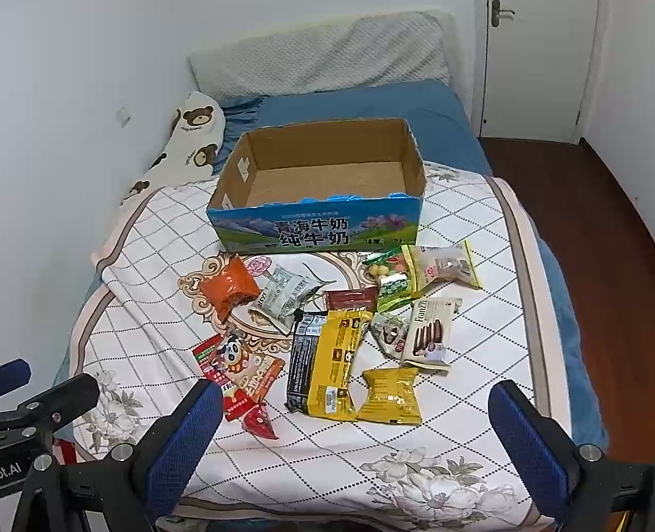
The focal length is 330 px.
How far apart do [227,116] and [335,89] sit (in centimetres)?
61.3

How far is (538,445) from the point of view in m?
0.075

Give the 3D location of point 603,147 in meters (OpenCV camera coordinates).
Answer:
(1.743, -0.819, 1.460)

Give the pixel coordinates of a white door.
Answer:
(540, 29)

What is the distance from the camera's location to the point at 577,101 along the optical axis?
4.826 feet

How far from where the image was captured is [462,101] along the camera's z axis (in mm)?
1680

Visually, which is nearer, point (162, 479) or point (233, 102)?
point (162, 479)

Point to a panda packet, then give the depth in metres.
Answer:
[246,366], 0.482 metres

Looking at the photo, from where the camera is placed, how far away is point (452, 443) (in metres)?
0.360

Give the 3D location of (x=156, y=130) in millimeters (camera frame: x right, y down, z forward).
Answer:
(-863, -681, 1386)

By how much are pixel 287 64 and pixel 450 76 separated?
0.901 m

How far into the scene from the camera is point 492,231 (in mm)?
512

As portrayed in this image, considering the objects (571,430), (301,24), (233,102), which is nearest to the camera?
(571,430)

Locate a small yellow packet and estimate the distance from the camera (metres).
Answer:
(390, 396), 0.410 metres

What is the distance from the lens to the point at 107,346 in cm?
49.2

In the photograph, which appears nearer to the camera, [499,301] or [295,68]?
[499,301]

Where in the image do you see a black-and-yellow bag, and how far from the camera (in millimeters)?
(328, 362), 450 millimeters

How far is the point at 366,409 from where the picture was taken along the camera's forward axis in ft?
1.357

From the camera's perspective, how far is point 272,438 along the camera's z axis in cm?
42.7

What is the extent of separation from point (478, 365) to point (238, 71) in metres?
1.885

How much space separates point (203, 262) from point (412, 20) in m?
1.592

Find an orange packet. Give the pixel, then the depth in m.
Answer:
(230, 287), 0.531 m
